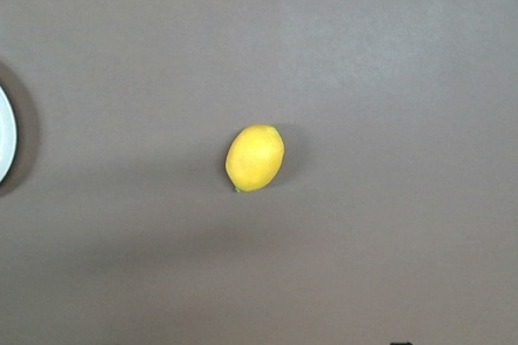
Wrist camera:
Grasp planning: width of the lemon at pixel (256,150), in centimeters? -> 6.5
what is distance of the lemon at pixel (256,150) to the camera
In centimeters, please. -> 52.2
